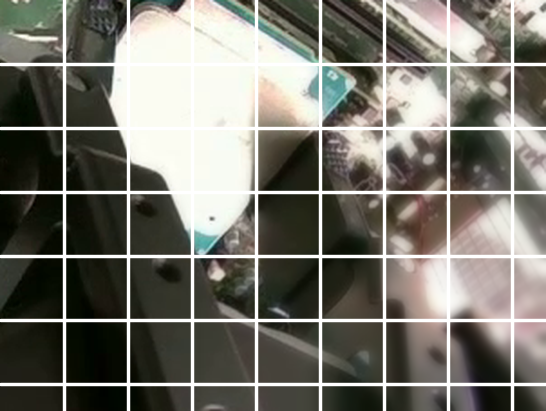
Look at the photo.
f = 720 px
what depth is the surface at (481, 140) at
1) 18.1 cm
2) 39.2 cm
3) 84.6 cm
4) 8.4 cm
2
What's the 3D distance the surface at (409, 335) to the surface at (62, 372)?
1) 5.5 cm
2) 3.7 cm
1
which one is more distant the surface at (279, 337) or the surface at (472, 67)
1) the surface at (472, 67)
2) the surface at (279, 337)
1
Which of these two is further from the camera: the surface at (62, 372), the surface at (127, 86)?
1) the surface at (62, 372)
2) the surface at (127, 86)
2
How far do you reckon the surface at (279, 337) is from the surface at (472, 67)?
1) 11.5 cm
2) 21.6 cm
2
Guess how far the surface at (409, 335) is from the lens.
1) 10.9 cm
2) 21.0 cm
1
